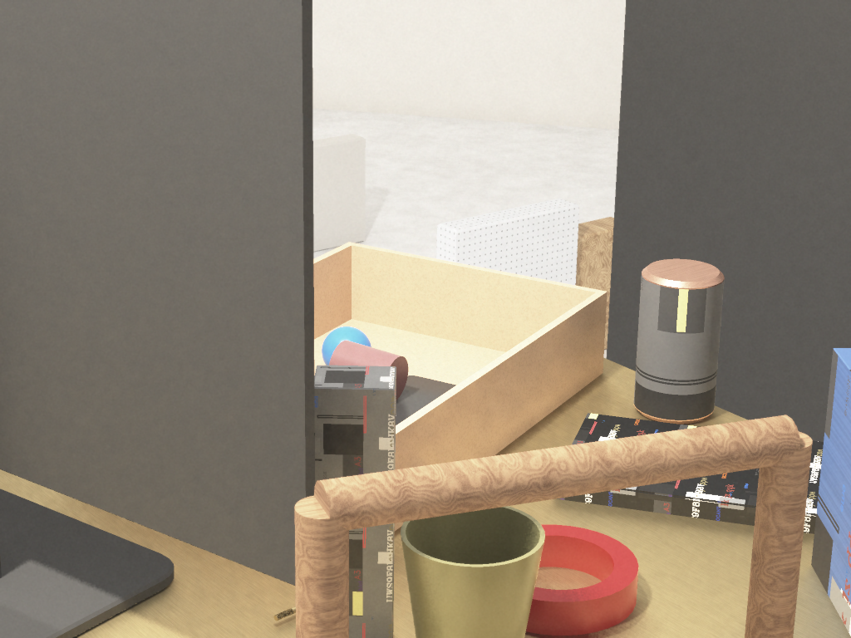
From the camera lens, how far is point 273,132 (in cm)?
91.6

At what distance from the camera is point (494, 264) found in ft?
10.042

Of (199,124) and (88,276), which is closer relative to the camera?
(199,124)

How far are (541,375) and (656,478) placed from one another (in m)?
0.510

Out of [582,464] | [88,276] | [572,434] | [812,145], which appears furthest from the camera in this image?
[812,145]

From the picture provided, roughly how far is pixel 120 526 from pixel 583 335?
442 millimetres

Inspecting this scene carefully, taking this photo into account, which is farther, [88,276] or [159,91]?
[88,276]

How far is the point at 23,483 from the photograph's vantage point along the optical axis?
1322 millimetres

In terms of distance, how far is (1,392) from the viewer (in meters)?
1.114

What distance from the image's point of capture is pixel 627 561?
46.05 inches

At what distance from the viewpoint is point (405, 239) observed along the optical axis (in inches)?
155.74

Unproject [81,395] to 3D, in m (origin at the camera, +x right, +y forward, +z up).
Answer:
(-0.206, 1.067, -0.046)

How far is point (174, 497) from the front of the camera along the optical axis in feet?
3.412

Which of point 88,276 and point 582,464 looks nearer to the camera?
point 582,464

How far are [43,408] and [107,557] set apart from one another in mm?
147

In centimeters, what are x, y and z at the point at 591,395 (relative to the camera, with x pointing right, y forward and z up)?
(14.0, 150.1, -6.4)

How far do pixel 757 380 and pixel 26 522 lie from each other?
0.947 metres

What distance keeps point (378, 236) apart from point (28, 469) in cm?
287.5

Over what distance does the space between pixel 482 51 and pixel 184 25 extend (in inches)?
160.36

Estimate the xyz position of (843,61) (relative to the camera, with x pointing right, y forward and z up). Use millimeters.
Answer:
(412, 1755, 253)

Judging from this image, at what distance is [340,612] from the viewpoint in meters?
0.884

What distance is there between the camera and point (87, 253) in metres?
1.029

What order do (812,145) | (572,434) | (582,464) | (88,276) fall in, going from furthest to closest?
(812,145)
(572,434)
(88,276)
(582,464)
